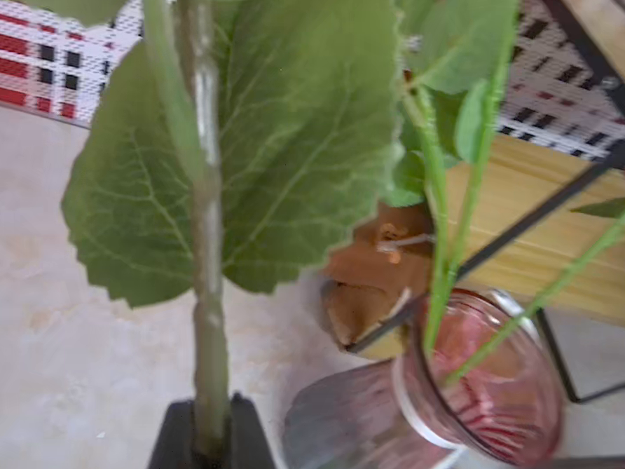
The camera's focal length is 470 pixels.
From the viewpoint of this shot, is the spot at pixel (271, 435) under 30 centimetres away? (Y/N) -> N.
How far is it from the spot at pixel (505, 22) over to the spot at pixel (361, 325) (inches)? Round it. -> 15 inches.
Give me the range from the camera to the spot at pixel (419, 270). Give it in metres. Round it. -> 0.53 metres.
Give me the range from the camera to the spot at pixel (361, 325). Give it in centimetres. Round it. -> 53 centimetres.
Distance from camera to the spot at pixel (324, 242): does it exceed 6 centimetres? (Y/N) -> Y.
